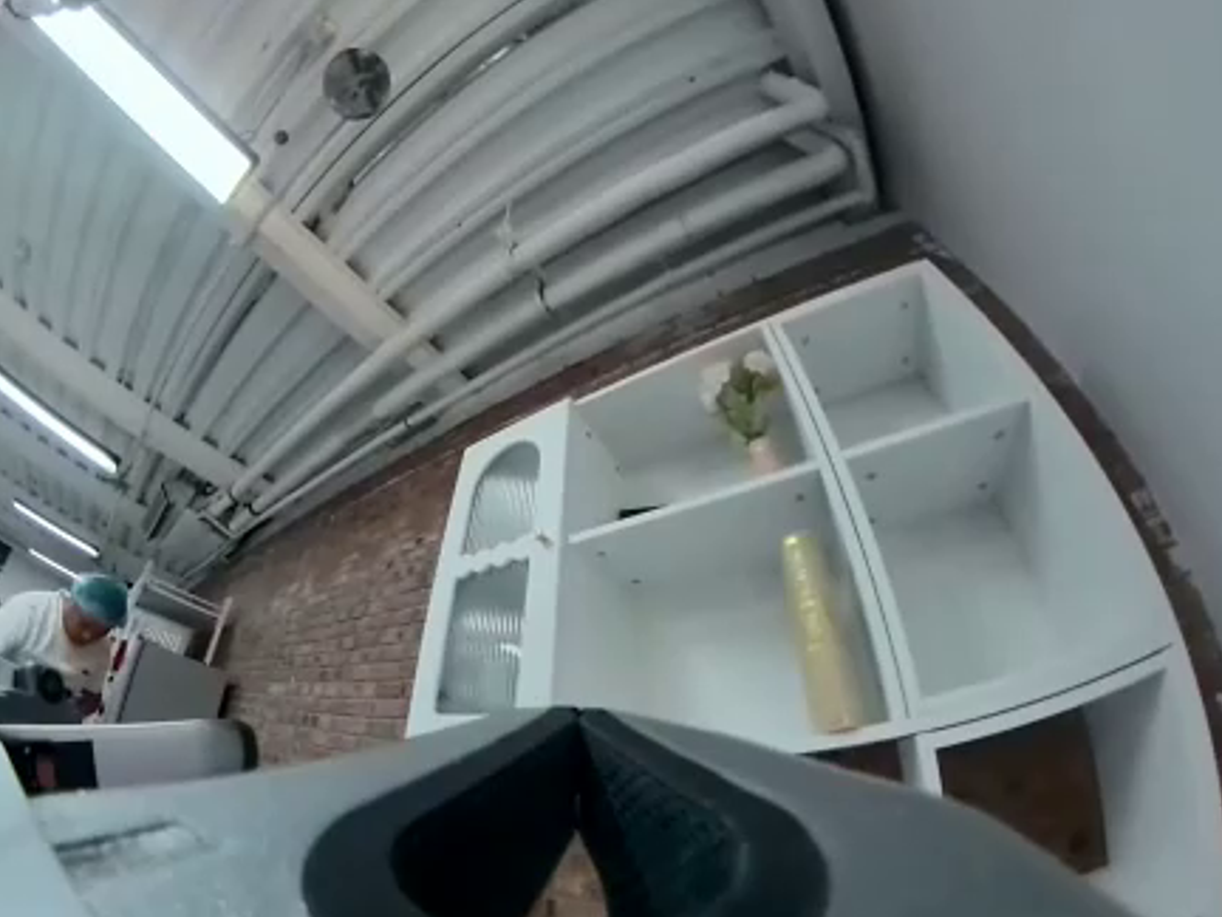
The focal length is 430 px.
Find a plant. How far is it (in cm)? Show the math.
Location: (739, 389)
Edge pixels: (732, 360), (755, 439)
Apparent size = sqrt((755 - 732)**2 + (439 - 360)**2) = 82 px
True size ~ 15.0 cm
Distance = focal length * true size / apparent size = 430 * 15.0 / 82 = 78.7 cm
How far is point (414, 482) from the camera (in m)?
2.002
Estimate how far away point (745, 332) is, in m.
0.779
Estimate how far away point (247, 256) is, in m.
1.674
